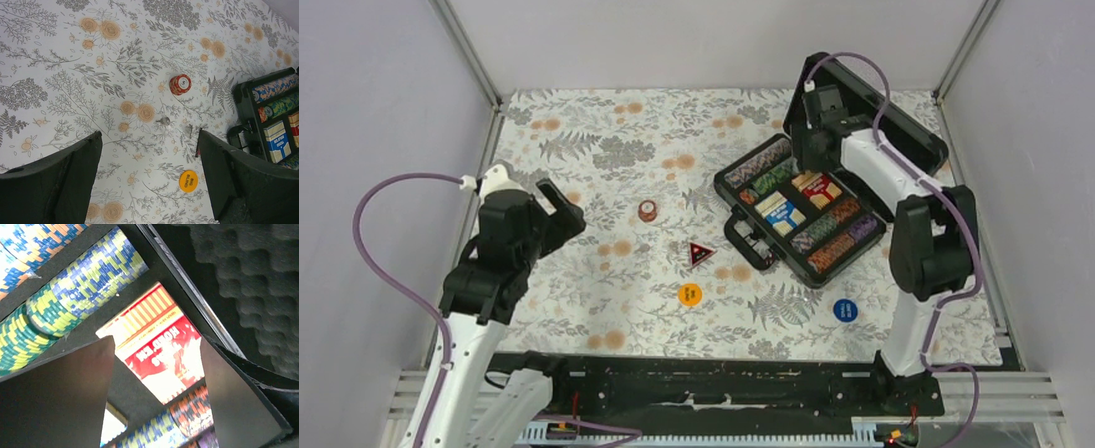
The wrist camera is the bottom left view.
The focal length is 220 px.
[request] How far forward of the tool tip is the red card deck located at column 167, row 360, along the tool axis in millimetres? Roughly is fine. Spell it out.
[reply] Seven millimetres
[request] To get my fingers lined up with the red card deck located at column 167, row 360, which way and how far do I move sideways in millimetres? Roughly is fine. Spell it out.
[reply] Right eight millimetres
